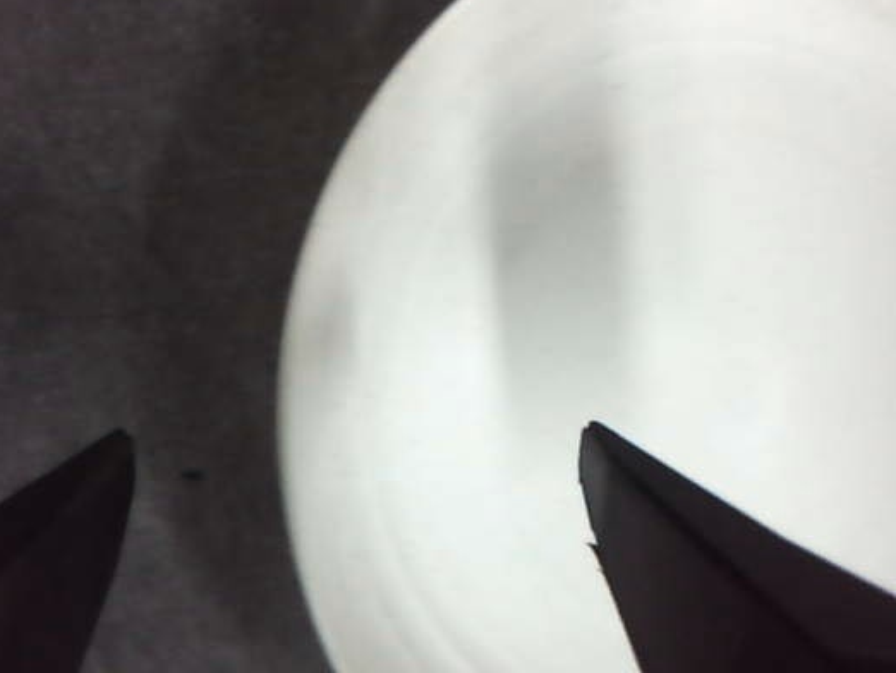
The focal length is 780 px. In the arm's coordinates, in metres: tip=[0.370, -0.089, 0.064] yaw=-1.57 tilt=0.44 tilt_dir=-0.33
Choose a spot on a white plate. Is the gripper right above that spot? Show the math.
White plate: at (608, 205)
Going straight down, the gripper lands at: (345, 425)
Offset right in the picture: about 0.059 m
Offset up in the picture: about 0.045 m
Picture right, in the arm's axes = (cos(yaw), sin(yaw)) = (cos(-1.57), sin(-1.57)) = (0.001, -1.000)
Picture up, in the arm's axes = (-sin(yaw), cos(yaw)) = (1.000, 0.001)
Move = offset right * picture right + offset up * picture up = 0.059 * (0.001, -1.000) + 0.045 * (1.000, 0.001) = (0.045, -0.059) m
Goal = tip + move = (0.370, -0.089) + (0.045, -0.059) = (0.415, -0.148) m
Distance to move = sqrt(0.045^2 + (-0.059)^2) = 0.074 m
Lined up (within 0.02 m)? 0.074 >= 0.02, so no
